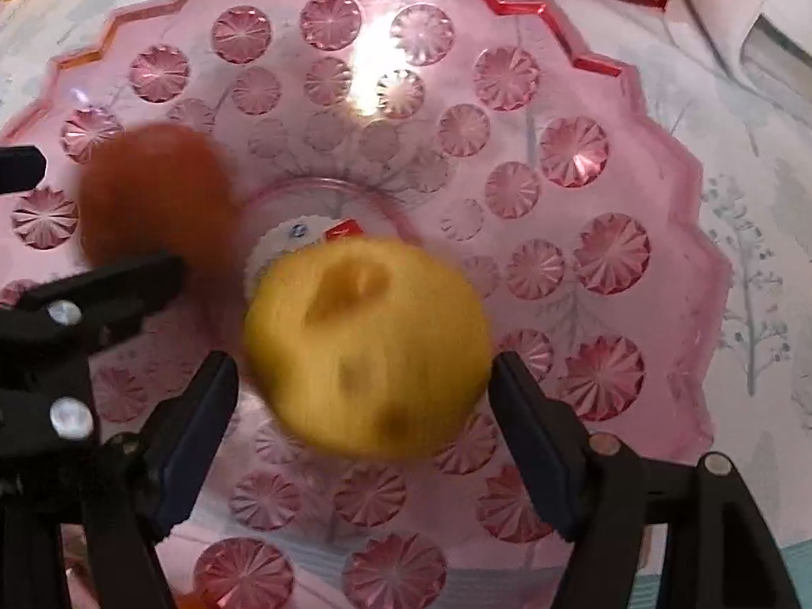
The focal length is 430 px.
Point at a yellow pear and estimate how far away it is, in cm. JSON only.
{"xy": [367, 338], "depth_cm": 9.3}
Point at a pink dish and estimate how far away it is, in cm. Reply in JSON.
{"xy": [379, 89], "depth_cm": 18.9}
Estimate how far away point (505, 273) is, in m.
0.16
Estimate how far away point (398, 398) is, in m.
0.09
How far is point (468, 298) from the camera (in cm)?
10.4
